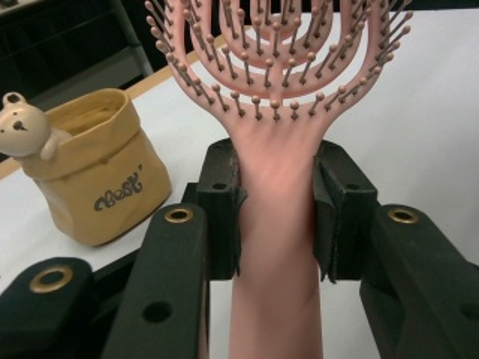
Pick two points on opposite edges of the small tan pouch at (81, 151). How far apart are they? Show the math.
True size ~ 7.8 cm
Edge pixels: (42, 192), (131, 100)
Size in the image = sqrt((131 - 42)**2 + (192 - 100)**2) = 128 px
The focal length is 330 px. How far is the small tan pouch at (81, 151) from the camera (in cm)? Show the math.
Distance from the camera = focal length * true size / size in the image = 330 * 7.8 / 128 = 20.1 cm
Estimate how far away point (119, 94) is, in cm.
22.0
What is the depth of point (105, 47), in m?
1.614
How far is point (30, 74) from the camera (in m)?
1.426
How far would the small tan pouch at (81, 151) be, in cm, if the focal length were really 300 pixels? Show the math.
Distance from the camera = focal length * true size / size in the image = 300 * 7.8 / 128 = 18.3 cm
